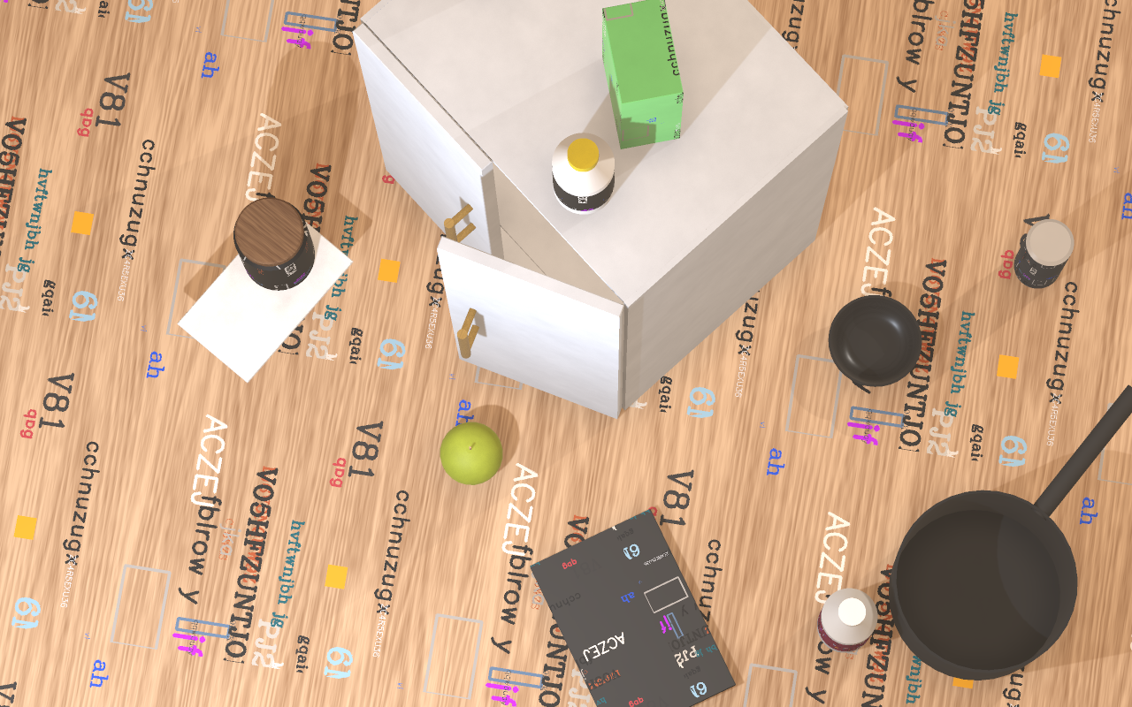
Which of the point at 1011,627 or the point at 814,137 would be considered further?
the point at 1011,627

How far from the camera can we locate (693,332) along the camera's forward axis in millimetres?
4224

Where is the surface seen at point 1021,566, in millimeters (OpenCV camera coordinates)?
(509, 238, 4278)

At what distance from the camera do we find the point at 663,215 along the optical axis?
3745 mm

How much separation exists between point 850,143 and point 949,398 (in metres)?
0.314

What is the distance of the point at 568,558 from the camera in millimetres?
4274

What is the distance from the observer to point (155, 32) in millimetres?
4404

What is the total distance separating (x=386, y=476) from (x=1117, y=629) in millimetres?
835

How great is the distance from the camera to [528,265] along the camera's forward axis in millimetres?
4344

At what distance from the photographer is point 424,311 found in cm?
434.2

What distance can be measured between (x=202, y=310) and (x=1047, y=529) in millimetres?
967

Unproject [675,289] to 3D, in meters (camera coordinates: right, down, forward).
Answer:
(0.110, -0.065, 3.862)

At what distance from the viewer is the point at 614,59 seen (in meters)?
3.588

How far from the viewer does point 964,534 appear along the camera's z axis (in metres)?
4.286

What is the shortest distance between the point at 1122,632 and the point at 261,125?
113.0 cm

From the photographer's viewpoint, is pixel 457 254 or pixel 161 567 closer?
pixel 457 254

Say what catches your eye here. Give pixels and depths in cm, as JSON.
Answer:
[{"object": "book", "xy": [632, 619], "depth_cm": 426.1}, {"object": "box", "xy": [642, 72], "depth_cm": 358.5}]
